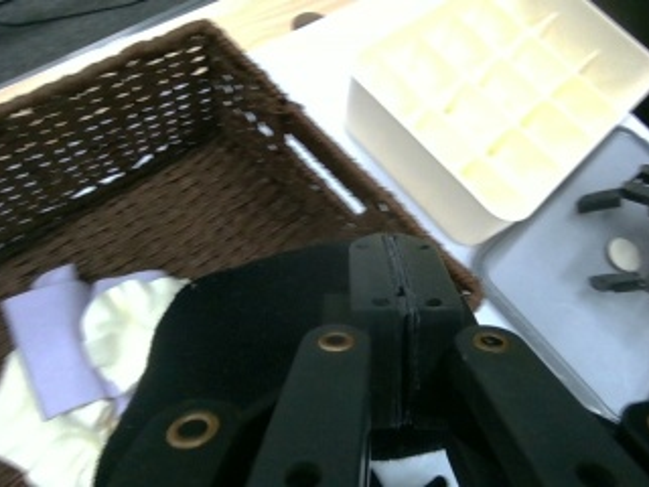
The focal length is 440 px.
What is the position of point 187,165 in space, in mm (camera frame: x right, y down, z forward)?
(-116, -67, 382)

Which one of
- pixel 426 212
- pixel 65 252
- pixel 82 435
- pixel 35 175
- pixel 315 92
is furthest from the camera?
pixel 315 92

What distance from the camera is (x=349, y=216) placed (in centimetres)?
31.9

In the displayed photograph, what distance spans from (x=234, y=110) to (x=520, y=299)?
29.6 centimetres

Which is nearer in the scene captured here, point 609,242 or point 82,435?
point 82,435

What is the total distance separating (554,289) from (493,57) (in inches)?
10.00

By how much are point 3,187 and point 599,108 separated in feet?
1.699

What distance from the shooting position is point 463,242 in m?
0.393

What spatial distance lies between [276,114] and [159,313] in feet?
0.523

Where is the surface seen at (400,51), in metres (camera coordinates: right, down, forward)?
(0.076, -0.190, 0.430)

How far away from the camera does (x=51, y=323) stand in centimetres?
28.7

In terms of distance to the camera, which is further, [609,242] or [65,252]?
[609,242]

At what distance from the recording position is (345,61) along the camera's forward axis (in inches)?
17.92

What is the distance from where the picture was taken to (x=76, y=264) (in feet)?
1.114

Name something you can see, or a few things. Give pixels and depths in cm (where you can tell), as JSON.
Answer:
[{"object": "black cloth", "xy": [242, 335]}, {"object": "clear lid", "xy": [566, 325]}, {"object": "small pale disc", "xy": [619, 254], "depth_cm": 41.9}]

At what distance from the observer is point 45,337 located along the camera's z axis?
28.3cm

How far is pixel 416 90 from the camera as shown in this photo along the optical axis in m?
0.454

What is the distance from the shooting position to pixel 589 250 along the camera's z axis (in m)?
0.422
